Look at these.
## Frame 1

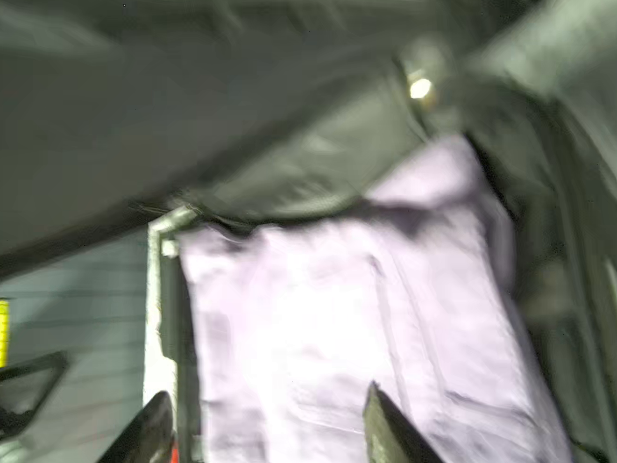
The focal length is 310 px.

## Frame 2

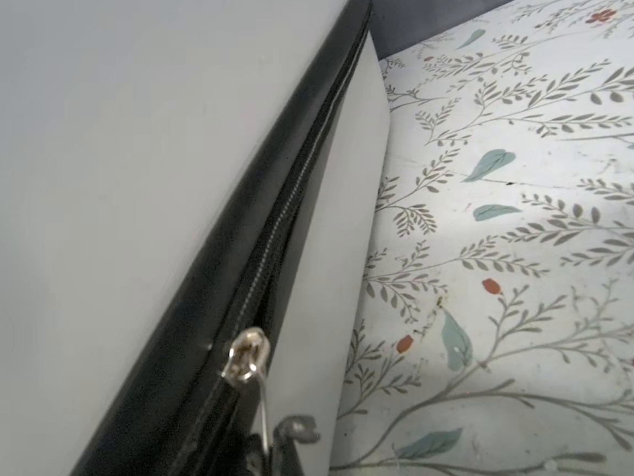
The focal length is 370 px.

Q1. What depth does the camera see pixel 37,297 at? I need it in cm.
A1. Along the camera's viewing axis, pixel 37,297 is 5.6 cm out.

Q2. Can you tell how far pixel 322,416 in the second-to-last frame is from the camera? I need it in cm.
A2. The camera sees pixel 322,416 in the second-to-last frame at a depth of 29.4 cm.

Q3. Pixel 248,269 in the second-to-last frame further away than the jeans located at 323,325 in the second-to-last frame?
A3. Yes.

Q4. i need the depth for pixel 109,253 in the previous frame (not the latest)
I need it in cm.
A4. Looking through the camera, pixel 109,253 in the previous frame (not the latest) is about 69.2 cm away.

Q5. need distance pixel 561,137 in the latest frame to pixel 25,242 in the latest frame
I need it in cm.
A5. The direct distance between pixel 561,137 in the latest frame and pixel 25,242 in the latest frame works out to 26.8 cm.

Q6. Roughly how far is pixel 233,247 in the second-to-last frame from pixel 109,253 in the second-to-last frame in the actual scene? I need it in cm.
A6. Pixel 233,247 in the second-to-last frame and pixel 109,253 in the second-to-last frame are 52.1 cm apart.

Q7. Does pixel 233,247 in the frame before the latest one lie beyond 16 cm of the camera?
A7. Yes.

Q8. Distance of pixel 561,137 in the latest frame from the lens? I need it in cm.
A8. The distance from the camera to pixel 561,137 in the latest frame is 23.7 cm.

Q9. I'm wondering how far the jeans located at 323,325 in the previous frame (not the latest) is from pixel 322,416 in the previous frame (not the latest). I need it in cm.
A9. The straight-line distance between pixel 322,416 in the previous frame (not the latest) and the jeans located at 323,325 in the previous frame (not the latest) is 7.9 cm.

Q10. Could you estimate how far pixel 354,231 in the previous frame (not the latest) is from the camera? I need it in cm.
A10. Looking through the camera, pixel 354,231 in the previous frame (not the latest) is about 27.3 cm away.

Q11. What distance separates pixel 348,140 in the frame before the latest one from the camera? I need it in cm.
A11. The distance between the lens and pixel 348,140 in the frame before the latest one is 23.2 cm.

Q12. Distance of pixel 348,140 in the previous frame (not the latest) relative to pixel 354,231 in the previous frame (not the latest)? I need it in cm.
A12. A straight line from pixel 354,231 in the previous frame (not the latest) to pixel 348,140 in the previous frame (not the latest) would be 7.5 cm long.

